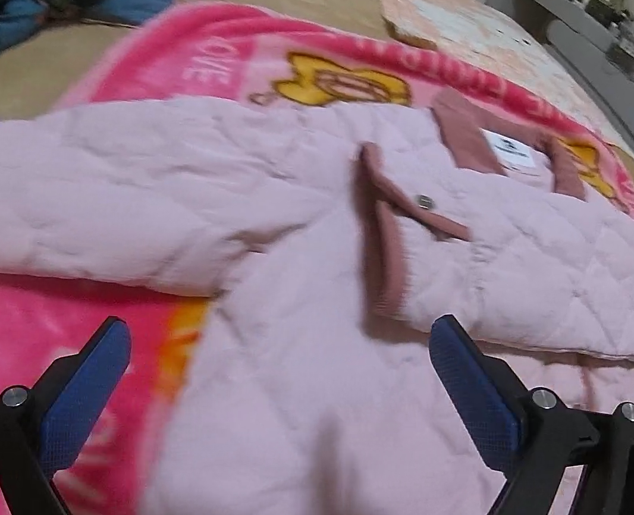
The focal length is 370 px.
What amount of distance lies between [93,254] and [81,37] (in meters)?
0.423

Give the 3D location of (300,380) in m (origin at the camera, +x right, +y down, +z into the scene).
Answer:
(-0.007, 0.065, 0.185)

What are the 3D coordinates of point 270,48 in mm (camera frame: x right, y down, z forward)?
(-56, -268, 416)

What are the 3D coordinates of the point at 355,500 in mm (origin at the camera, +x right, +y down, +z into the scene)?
(22, 121, 153)

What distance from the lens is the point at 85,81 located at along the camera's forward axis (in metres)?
0.308

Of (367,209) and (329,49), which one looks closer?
(367,209)

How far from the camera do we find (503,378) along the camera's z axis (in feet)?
0.265

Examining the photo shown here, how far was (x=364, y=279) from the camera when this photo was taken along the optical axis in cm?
23.1

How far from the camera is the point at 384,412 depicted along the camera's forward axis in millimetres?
187

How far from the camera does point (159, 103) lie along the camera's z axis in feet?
0.867

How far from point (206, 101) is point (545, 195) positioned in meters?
0.296

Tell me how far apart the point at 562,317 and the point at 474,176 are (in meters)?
0.124

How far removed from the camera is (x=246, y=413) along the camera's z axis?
0.538ft

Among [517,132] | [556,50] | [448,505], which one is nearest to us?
[448,505]

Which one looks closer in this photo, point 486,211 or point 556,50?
point 486,211

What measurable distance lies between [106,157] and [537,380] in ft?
1.148

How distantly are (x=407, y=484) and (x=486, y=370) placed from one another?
12.0cm

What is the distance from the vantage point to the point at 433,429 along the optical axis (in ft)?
0.612

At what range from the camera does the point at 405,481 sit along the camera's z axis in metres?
0.164

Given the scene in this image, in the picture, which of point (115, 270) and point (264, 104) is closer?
point (115, 270)

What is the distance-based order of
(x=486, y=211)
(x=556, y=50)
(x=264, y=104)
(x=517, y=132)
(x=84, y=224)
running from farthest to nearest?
(x=556, y=50) → (x=517, y=132) → (x=264, y=104) → (x=486, y=211) → (x=84, y=224)

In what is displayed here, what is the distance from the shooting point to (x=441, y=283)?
19.6 cm

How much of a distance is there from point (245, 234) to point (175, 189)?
0.184ft
